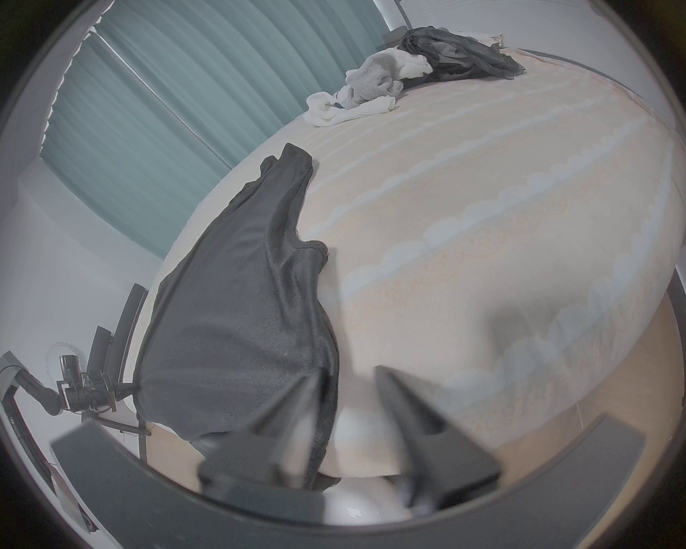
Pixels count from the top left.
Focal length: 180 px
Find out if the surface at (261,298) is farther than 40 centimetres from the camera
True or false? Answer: False.
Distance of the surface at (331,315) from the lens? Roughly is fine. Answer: Roughly 12 centimetres from the viewpoint.
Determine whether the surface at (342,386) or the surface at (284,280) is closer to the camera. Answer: It's the surface at (342,386).
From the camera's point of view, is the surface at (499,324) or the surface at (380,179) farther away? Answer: The surface at (380,179) sits farther back.
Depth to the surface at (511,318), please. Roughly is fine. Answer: Maybe 6 centimetres.
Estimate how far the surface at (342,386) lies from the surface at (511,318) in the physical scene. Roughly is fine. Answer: Estimated: 9 centimetres.
